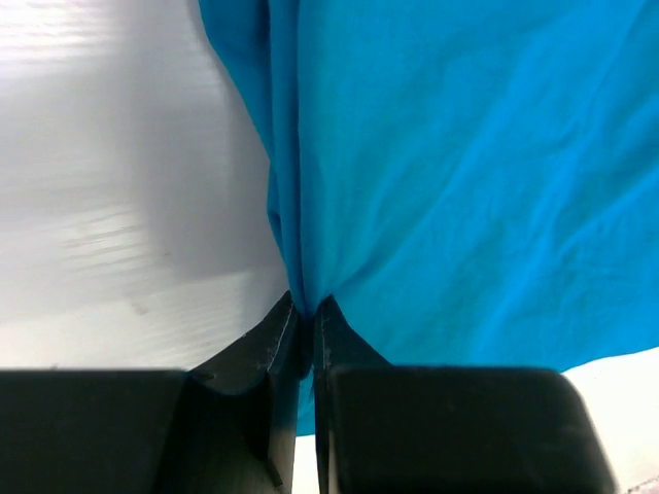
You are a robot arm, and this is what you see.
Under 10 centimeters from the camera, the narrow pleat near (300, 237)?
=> no
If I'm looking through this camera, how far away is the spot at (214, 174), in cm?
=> The depth is 14 centimeters.
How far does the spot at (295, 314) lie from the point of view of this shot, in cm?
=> Depth: 12 centimeters.
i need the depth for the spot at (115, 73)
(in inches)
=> It's about 4 inches away.
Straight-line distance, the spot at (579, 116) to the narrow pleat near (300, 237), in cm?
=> They're about 14 centimeters apart.
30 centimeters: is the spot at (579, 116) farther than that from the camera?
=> no
